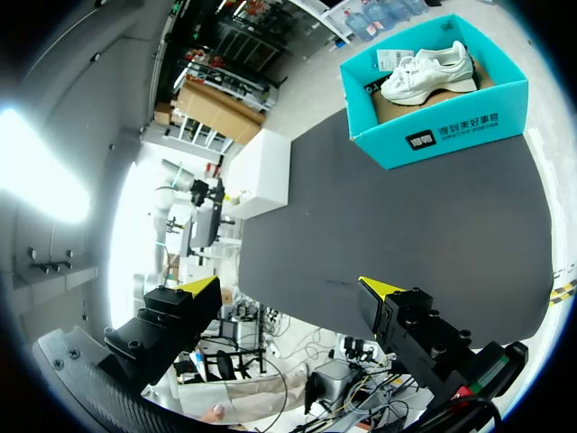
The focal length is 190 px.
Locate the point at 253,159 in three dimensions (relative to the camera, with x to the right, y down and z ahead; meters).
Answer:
(-0.142, -0.213, 0.740)

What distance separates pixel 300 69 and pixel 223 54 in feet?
6.29

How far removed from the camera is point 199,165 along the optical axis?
4.80 meters

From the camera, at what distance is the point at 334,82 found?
1.89 m

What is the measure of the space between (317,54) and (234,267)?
381.9 cm

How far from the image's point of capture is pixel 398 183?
15.39 inches

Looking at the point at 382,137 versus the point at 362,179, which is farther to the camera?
the point at 362,179

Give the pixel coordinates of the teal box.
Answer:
(451,126)

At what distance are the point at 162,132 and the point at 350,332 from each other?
5.65 m

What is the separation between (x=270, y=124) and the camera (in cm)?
305.2

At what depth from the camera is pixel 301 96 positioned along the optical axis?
2445mm

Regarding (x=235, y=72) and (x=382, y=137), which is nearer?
(x=382, y=137)

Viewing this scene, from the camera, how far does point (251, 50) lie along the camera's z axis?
10.480 feet

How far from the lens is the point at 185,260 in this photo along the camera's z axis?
3411 mm

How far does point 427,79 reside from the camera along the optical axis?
0.27 meters

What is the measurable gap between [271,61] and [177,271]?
549.3 cm

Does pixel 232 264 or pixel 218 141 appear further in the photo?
pixel 218 141

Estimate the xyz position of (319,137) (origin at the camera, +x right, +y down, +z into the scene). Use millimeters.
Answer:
(113, -276, 664)
